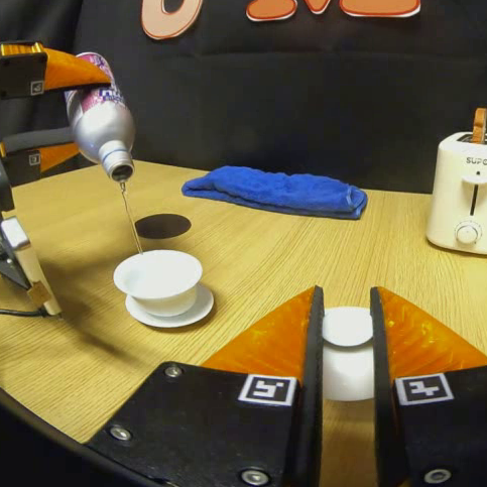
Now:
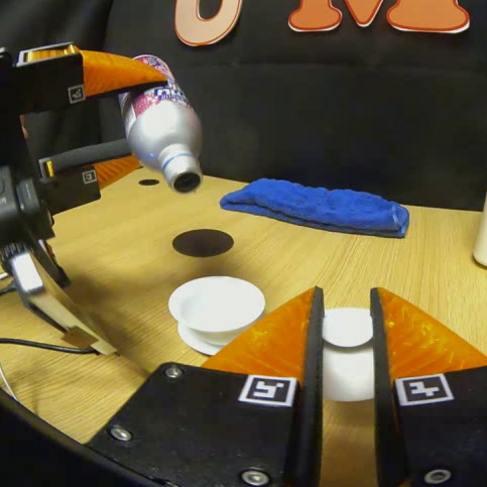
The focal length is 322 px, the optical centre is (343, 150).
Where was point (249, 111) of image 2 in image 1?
[210, 100]
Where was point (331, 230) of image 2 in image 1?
[286, 212]
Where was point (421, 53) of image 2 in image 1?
[375, 38]
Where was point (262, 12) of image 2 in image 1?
[222, 4]
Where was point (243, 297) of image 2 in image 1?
[183, 269]
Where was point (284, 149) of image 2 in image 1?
[244, 137]
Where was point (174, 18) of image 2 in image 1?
[141, 13]
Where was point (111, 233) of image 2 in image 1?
[79, 218]
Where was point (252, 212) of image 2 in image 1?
[212, 197]
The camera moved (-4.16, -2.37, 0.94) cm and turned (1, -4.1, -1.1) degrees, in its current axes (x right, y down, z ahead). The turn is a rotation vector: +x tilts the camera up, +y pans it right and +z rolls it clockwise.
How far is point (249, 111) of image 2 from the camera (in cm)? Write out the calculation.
Match in image 1: (210, 100)
Lens distortion: too large to triangulate
Estimated depth ~ 72.9 cm
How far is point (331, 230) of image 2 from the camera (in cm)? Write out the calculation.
Match in image 1: (286, 212)
Lens distortion: too large to triangulate
Estimated depth ~ 54.7 cm
